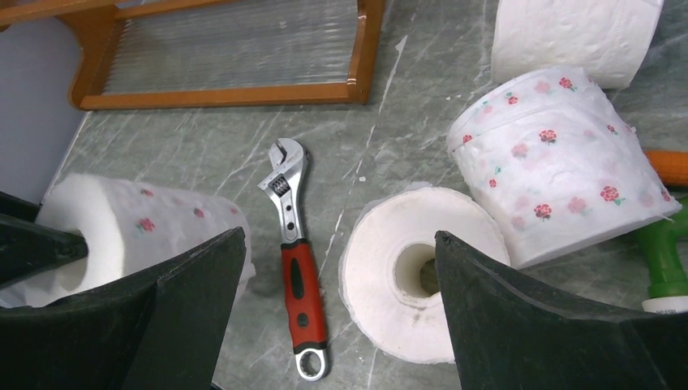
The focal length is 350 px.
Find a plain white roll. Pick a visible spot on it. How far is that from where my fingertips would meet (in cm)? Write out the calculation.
Where the fingertips would meet: pixel (336, 237), depth ~ 14.9 cm
Plain white roll: pixel (397, 313), depth ~ 22.8 cm
Forward = object depth - fingertip depth = 22.8 - 14.9 = 7.9 cm
Right of the fingertips ~ 3.7 cm
Down from the fingertips ~ 5.9 cm
Distance = sqrt(forward**2 + right**2 + down**2) = sqrt(7.9**2 + 3.7**2 + 5.9**2) = 10.5 cm
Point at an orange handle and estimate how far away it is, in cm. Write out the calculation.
Pixel: (304, 304)
Opposite edges: (292, 242), (311, 347)
Size in pixels = sqrt((311 - 292)**2 + (347 - 242)**2) = 107 px
Physical size ~ 10.3 cm
Distance from the camera = focal length * physical size / size in pixels = 350 * 10.3 / 107 = 33.7 cm
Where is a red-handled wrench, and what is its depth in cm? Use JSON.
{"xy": [282, 180], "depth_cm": 39.4}
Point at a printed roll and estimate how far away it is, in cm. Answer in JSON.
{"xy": [142, 223], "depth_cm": 22.8}
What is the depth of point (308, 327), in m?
0.337
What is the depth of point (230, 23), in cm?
51.6
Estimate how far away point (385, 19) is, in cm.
42.1
